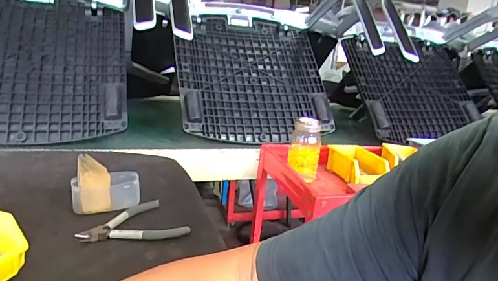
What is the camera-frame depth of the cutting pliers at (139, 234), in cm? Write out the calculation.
Edge pixels: (74, 235), (190, 230)
True size parallel to the image plane ≈ 17.1 cm
Apparent size = √((190 - 74)² + (235 - 230)²) = 116 px
Focal length ≈ 380 px
Distance = focal length · true size / apparent size = 380 · 17.1 / 116 = 56.0 cm
